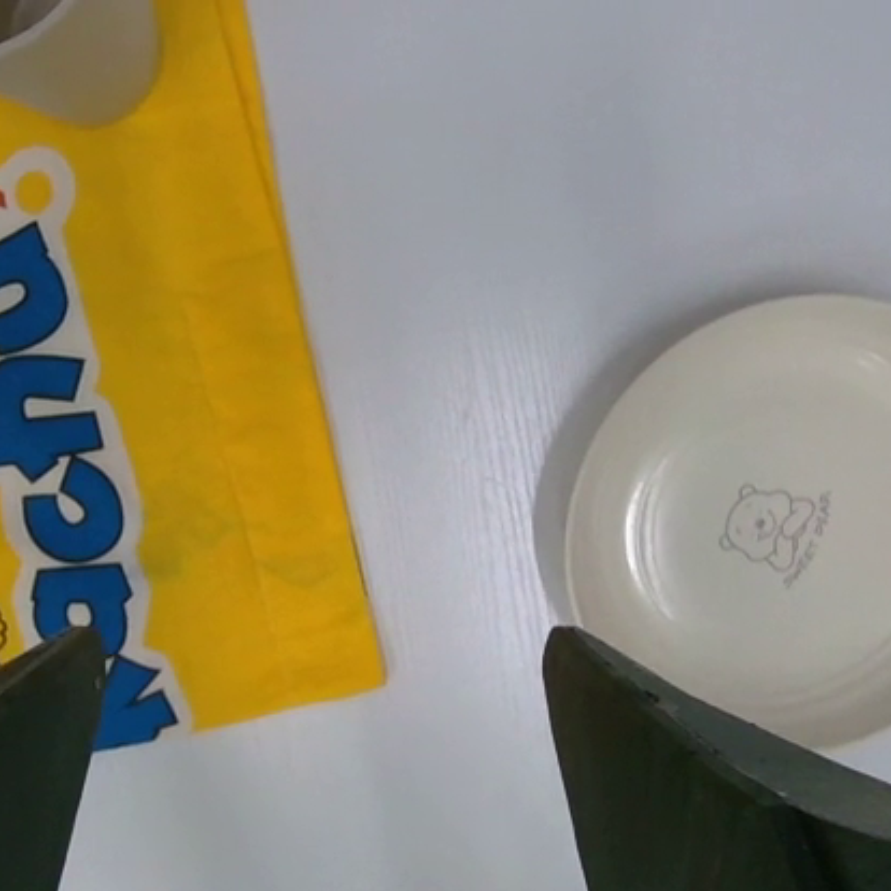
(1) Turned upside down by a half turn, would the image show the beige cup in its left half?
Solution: no
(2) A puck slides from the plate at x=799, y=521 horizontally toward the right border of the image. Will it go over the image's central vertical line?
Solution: no
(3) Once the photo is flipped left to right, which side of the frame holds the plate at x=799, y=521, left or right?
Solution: left
